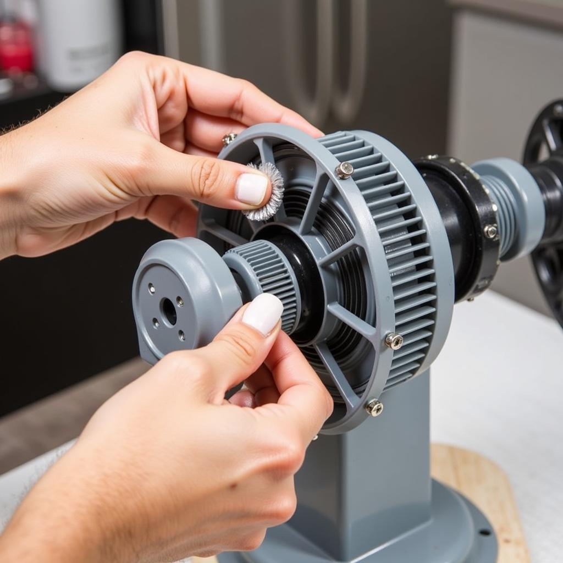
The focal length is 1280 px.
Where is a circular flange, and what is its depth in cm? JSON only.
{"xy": [362, 238], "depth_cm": 55.1}
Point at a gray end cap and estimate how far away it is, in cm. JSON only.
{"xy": [181, 297], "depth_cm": 56.2}
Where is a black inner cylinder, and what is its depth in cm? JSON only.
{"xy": [455, 228], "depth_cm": 62.4}
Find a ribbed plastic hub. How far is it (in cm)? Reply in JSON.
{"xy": [398, 249], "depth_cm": 56.8}
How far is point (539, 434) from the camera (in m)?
0.789
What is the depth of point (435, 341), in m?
0.589
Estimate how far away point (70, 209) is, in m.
0.673
